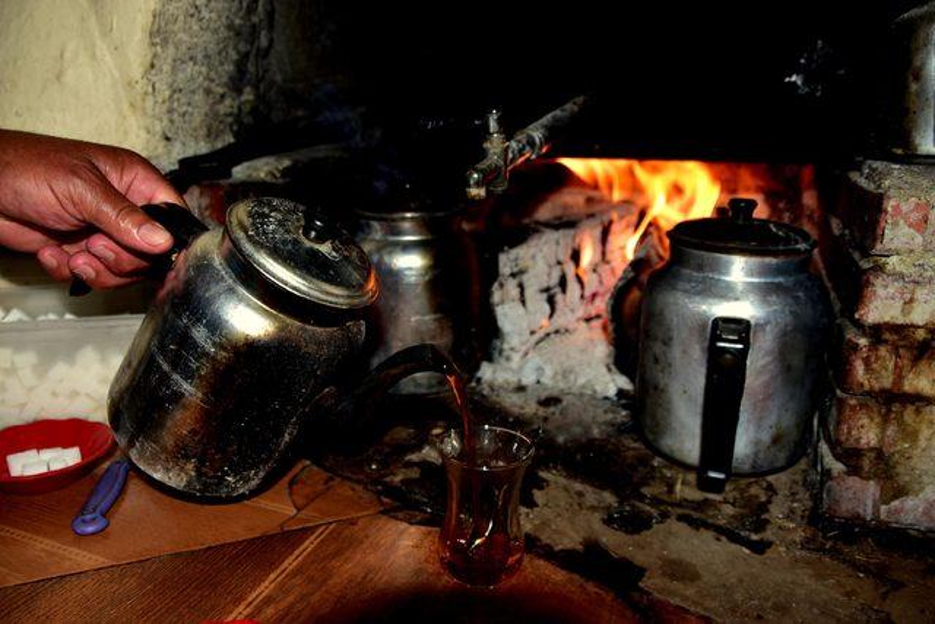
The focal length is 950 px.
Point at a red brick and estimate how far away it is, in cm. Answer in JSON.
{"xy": [852, 497], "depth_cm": 62.9}
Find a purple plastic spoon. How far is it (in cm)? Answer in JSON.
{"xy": [101, 499], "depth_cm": 62.2}
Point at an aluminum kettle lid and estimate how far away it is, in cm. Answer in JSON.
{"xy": [303, 252], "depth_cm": 52.7}
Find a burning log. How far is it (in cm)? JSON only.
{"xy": [561, 306], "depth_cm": 89.3}
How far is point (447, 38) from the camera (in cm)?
87.8
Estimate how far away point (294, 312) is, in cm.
53.5
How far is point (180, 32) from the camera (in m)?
0.76
